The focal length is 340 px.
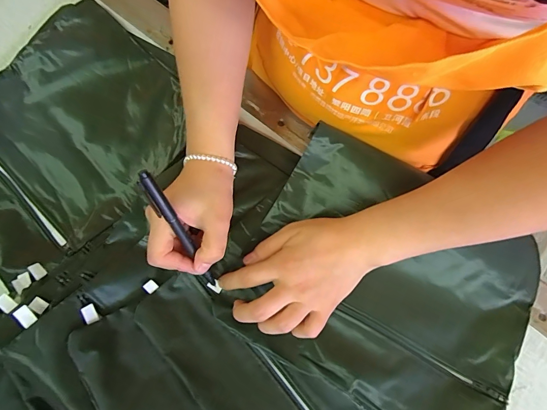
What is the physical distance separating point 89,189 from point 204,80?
0.195 m

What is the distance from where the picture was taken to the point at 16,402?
0.269 m

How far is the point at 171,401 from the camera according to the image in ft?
0.910

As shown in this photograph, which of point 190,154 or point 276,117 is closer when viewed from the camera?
point 190,154

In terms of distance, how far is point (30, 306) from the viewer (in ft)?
0.922

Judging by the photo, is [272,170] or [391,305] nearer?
[391,305]

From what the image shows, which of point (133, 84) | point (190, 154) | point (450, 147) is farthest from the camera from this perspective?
point (133, 84)

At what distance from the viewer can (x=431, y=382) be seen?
31.2cm

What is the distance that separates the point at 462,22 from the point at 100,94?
390 mm

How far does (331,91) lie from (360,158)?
7.1 cm

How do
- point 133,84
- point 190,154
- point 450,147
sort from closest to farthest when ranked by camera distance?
point 190,154
point 450,147
point 133,84

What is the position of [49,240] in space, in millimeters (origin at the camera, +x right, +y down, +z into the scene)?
(-251, 40, 369)

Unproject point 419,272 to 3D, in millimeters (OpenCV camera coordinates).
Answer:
(145, 67, 348)

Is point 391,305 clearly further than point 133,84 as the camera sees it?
No

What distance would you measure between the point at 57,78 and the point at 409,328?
0.495 m

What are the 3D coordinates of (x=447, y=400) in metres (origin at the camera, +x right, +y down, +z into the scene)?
(0.151, 0.171, 0.306)

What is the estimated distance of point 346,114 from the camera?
13.49 inches

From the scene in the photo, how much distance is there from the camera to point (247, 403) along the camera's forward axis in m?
0.290

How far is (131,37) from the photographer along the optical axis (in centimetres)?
42.6

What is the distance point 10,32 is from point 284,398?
0.558m

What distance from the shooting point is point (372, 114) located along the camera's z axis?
0.333 metres

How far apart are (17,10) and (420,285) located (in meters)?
0.616

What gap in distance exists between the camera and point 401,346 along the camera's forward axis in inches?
12.71
